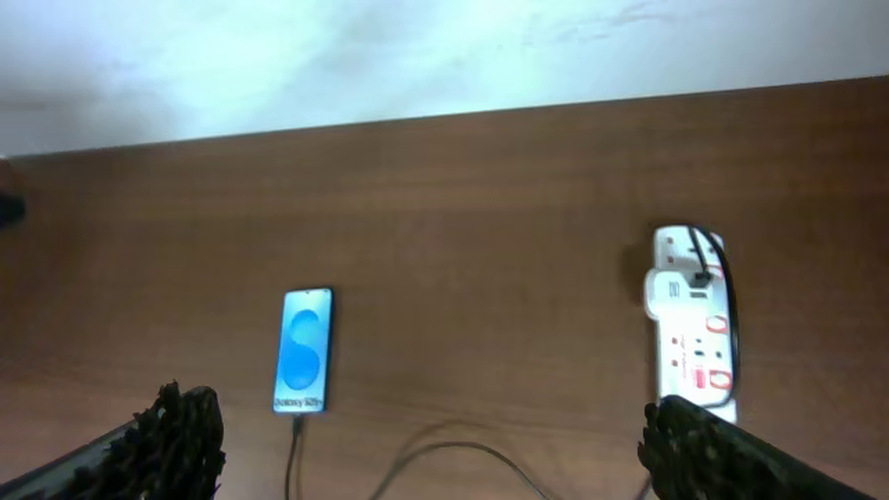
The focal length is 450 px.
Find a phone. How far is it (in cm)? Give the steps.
Pixel: (303, 352)
Edge pixels: (298, 413), (307, 289)
Span in pixels = sqrt((307 - 298)**2 + (413 - 289)**2) = 124 px
Real span ~ 15.7 cm
Depth = focal length * real span / span in pixels = 450 * 15.7 / 124 = 57.0 cm
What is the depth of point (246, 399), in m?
0.587
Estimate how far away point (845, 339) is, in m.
0.440
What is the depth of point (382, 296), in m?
0.588
